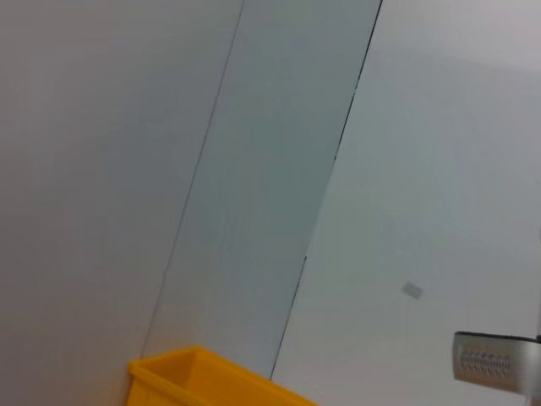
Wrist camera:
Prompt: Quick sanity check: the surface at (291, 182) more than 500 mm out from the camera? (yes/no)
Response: yes

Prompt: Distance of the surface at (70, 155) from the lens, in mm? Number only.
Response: 434

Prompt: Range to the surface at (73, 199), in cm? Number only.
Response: 44.8

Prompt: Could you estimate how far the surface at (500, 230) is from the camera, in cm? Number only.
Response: 83.8

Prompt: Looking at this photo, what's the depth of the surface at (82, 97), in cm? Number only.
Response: 43.0

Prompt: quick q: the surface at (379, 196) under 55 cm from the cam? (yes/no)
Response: no

